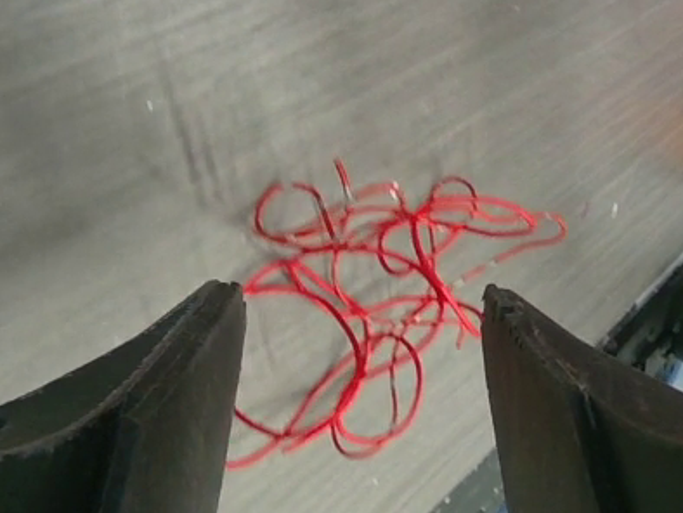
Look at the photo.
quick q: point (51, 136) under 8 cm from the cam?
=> no
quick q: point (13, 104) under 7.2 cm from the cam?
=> no
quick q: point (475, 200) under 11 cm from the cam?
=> no
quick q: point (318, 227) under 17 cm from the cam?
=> no
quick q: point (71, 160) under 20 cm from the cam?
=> yes
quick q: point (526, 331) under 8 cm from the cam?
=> no
